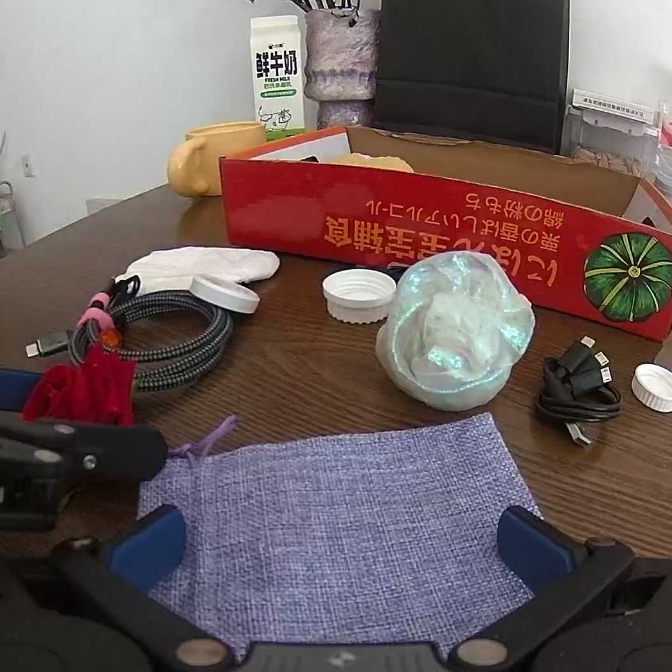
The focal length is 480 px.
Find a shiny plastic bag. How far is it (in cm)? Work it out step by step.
Location: (459, 326)
Opposite edges: (396, 292), (513, 364)
Size in pixels = √((513 − 396)² + (364 − 292)²) = 137 px
Real size ≈ 5.3 cm
Depth = focal length × real size ÷ size in pixels = 480 × 5.3 ÷ 137 = 18.6 cm
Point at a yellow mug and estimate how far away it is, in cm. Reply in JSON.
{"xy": [194, 175], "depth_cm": 46.7}
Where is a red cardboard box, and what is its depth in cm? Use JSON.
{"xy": [591, 241], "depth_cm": 24.1}
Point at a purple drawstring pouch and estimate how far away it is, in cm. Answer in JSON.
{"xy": [341, 537], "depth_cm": 15.4}
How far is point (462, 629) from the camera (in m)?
0.13
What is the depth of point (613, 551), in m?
0.08
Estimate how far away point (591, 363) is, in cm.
21.2
